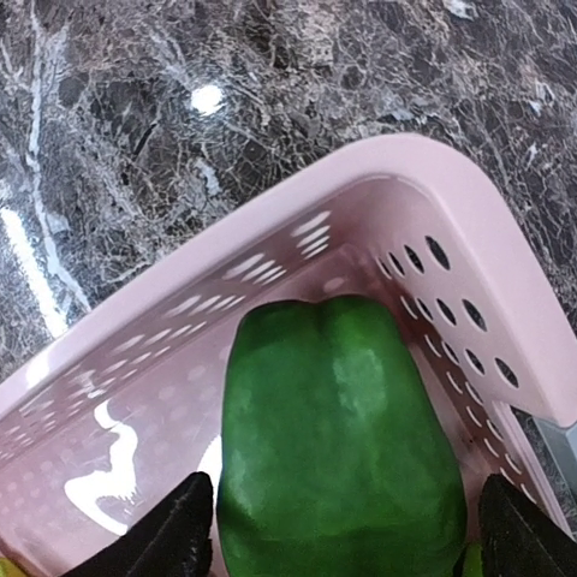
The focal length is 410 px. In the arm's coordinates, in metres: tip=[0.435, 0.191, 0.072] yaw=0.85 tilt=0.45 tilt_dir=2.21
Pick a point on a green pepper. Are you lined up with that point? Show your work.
Green pepper: pixel (341, 486)
Going straight down, the gripper lands at: (347, 498)
Error right in the picture ~ -0.002 m
Error up in the picture ~ 0.009 m
Picture right, in the arm's axes = (cos(yaw), sin(yaw)) = (cos(0.85), sin(0.85)) = (0.660, 0.751)
Picture up, in the arm's axes = (-sin(yaw), cos(yaw)) = (-0.751, 0.660)
Move = error right * picture right + error up * picture up = -0.002 * (0.660, 0.751) + 0.009 * (-0.751, 0.660) = (-0.008, 0.004) m
Goal = tip + move = (0.435, 0.191) + (-0.008, 0.004) = (0.427, 0.195) m
Length of the move = sqrt((-0.008)**2 + 0.004**2) = 0.009 m
Lined up (within 0.02 m)? 0.009 < 0.02, so yes
